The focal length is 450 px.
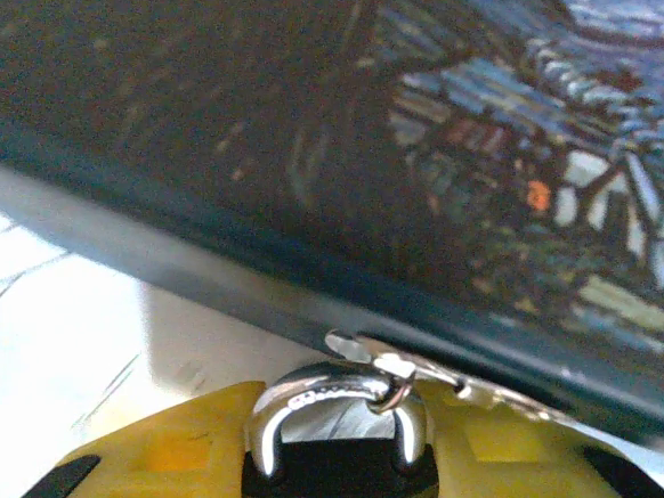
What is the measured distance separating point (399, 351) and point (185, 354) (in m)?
0.054

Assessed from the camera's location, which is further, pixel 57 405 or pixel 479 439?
pixel 57 405

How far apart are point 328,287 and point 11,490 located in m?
0.079

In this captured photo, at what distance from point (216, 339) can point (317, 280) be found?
0.159 feet

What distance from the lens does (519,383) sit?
0.216 ft

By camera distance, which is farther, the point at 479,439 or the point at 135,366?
the point at 135,366

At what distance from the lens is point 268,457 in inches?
2.74

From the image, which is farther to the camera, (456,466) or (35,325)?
(35,325)

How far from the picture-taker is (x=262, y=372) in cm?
10.1

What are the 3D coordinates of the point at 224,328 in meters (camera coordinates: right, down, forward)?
(-0.025, 0.018, 0.103)

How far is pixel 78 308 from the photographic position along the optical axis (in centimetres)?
9.9

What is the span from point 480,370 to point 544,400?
1.2cm

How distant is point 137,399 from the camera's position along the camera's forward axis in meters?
0.096

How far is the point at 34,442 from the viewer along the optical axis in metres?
0.091

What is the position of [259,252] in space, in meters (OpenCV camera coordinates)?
(-0.010, 0.000, 0.063)

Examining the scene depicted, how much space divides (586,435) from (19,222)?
0.115 metres

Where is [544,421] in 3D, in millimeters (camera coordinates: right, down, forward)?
(34, 28, 72)

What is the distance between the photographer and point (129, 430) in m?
0.072

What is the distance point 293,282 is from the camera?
6.3 centimetres

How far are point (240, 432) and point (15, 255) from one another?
6.9 cm

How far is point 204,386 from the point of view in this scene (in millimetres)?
99
